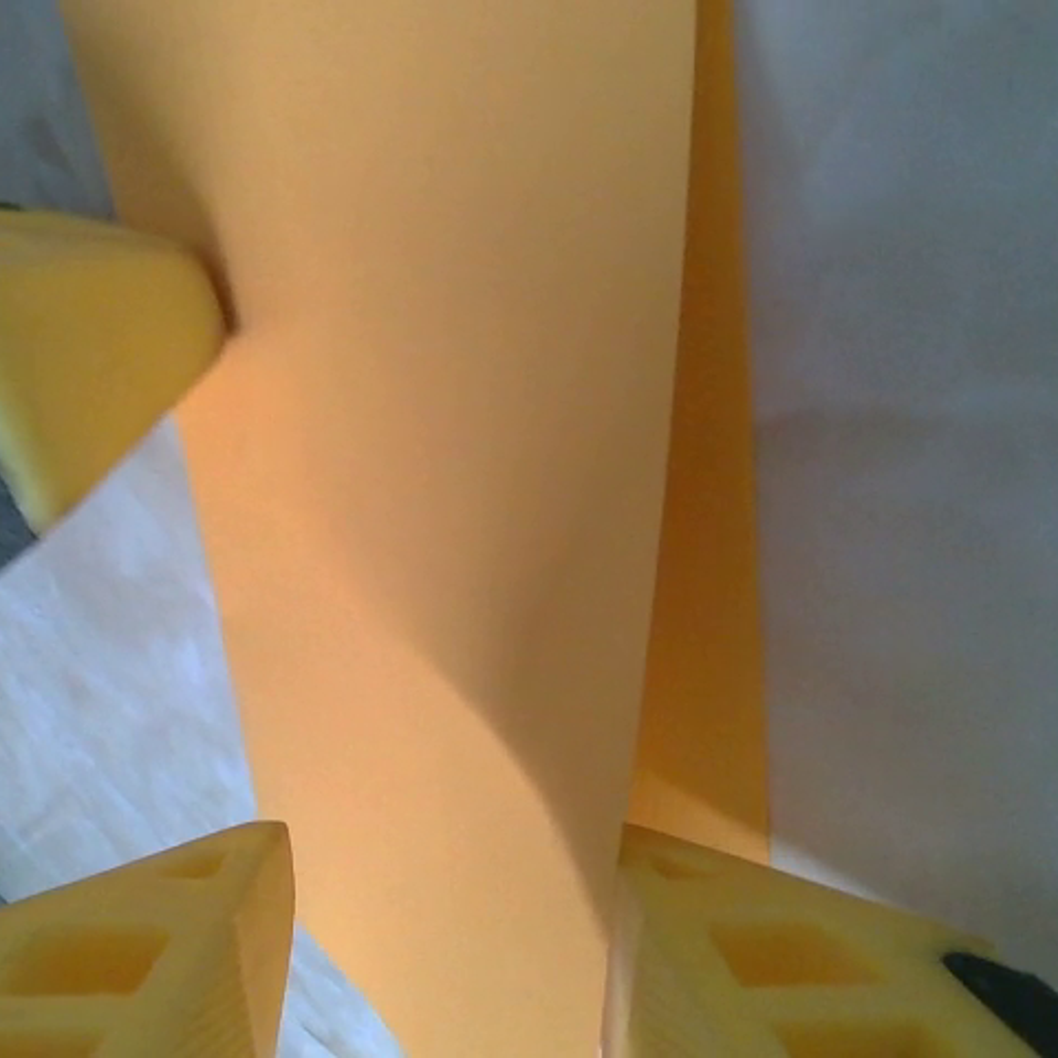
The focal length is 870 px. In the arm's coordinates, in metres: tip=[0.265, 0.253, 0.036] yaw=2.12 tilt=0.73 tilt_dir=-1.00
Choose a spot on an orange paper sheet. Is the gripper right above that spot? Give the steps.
Orange paper sheet: at (426, 192)
Going straight down, the gripper lands at: (576, 744)
Error right in the image ≈ -0.025 m
Error up in the image ≈ 0.065 m
Image right, in the arm's axes = (cos(yaw), sin(yaw)) = (cos(2.12), sin(2.12)) = (-0.522, 0.853)
Image up, in the arm's axes = (-sin(yaw), cos(yaw)) = (-0.853, -0.522)
Move = error right × image right + error up × image up = -0.025 × (-0.522, 0.853) + 0.065 × (-0.853, -0.522) = (-0.042, -0.055) m
Target = tip + move = (0.265, 0.253) + (-0.042, -0.055) = (0.223, 0.198) m
Length of the move = √((-0.042)² + (-0.055)²) = 0.069 m
Lined up (within 0.02 m)? 0.069 ≥ 0.02, so no
